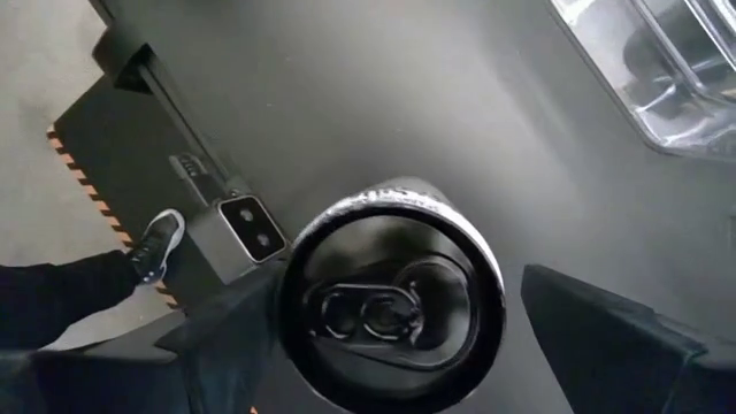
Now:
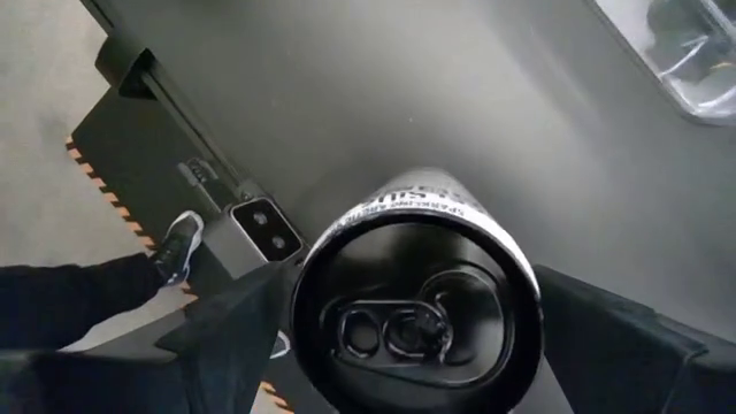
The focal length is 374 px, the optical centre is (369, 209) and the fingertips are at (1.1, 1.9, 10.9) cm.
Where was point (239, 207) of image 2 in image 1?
[227, 202]
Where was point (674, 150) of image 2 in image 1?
[641, 176]
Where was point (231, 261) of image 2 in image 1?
[216, 258]
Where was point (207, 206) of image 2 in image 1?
[195, 199]
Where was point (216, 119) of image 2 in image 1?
[210, 116]
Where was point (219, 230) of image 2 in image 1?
[205, 224]
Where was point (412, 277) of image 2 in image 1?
[390, 265]
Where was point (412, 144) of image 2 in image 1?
[395, 153]
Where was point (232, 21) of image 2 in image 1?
[232, 22]
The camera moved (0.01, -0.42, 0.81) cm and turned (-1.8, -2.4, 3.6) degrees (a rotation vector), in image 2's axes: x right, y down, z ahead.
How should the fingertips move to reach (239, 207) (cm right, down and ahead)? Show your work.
Match in image 1: (227, 202)
Lens distortion: small
With the camera's turn undone = (227, 202) rotated by (1.8, 2.4, -3.6) degrees = (244, 199)
Disparity in y = 199 - 207 = -8 px, too small to triangulate
Depth by eye ≈ 21.5 cm
Right of the camera = (x - centre x) * depth / focal length = (239 - 369) * 21.5 / 374 = -7.5 cm
Down from the camera = (y - centre y) * depth / focal length = (207 - 209) * 21.5 / 374 = -0.1 cm
From the fingertips = (right, down, depth) - fingertips = (-7.5, -0.1, 21.5) - (1.1, 1.9, 10.9) = (-8.6, -2.0, 10.6) cm
If I closed now, would that point be between the fingertips? no
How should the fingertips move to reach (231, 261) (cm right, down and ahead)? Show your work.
Match in image 1: (216, 258)
Lens distortion: small, but the parallax is too slight for a reliable depth
Depth by eye ≈ 21.0 cm
Right of the camera = (x - centre x) * depth / focal length = (231 - 369) * 21.0 / 374 = -7.7 cm
Down from the camera = (y - centre y) * depth / focal length = (261 - 209) * 21.0 / 374 = 2.9 cm
From the fingertips = (right, down, depth) - fingertips = (-7.7, 2.9, 21.0) - (1.1, 1.9, 10.9) = (-8.8, 1.0, 10.1) cm
If I closed now, would that point be between the fingertips? no
